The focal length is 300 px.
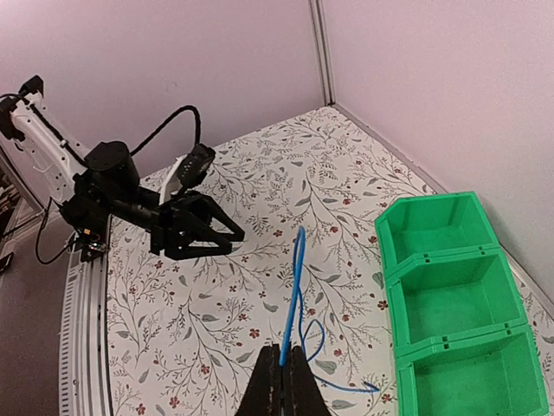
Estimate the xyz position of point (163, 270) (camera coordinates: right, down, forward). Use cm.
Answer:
(-22.7, 12.8, 54.3)

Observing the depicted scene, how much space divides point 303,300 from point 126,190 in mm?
308

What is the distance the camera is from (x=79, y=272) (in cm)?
58.2

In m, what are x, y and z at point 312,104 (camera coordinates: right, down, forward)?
(0.114, -0.332, 0.925)

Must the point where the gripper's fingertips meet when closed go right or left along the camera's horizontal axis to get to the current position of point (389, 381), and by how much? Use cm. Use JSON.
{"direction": "right", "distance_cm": 14.8}

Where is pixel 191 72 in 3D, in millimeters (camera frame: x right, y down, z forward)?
(-237, -366, 731)

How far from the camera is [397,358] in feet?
1.05

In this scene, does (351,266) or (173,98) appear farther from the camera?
(173,98)

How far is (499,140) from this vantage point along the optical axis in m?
0.37

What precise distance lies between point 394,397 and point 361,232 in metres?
0.29

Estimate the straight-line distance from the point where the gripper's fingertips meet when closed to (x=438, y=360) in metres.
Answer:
0.33

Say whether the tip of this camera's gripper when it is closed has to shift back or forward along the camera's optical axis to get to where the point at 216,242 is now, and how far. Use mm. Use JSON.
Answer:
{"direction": "forward", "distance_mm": 263}

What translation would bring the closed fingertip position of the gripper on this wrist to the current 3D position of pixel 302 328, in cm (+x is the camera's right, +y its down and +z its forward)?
(3.5, 13.0, 32.3)

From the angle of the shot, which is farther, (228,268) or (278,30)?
(278,30)

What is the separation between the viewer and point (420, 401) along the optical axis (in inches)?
11.67

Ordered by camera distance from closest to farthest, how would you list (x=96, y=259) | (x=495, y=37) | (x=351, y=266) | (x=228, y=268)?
(x=495, y=37) → (x=351, y=266) → (x=228, y=268) → (x=96, y=259)

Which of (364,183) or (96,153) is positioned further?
(364,183)

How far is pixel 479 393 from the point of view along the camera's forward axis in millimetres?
277

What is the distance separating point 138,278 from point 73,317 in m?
0.18

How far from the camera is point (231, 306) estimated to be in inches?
18.27

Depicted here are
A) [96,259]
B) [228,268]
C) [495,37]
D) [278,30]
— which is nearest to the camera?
[495,37]

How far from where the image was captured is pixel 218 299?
0.48 m

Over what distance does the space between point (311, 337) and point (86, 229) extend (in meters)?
0.58

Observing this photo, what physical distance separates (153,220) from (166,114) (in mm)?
532

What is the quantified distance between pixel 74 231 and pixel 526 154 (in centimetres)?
102.4

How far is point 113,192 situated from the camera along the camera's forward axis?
13.65 inches

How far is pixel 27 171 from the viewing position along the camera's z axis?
679 millimetres
